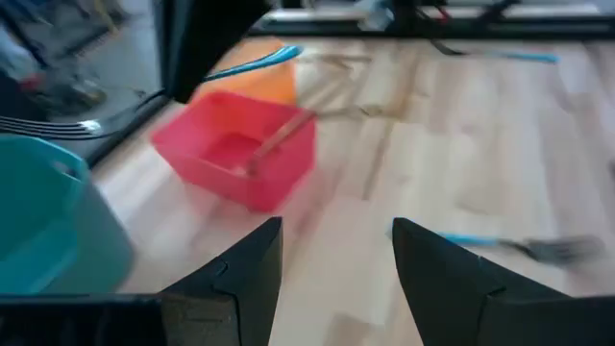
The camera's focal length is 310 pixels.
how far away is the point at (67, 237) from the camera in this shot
~36.8 cm

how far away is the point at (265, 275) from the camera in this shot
~7.9 cm

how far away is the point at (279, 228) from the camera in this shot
~9.7 cm

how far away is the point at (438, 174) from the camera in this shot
~36.9 cm

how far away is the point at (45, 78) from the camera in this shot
~278.5 cm

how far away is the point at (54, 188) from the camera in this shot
~35.4 cm

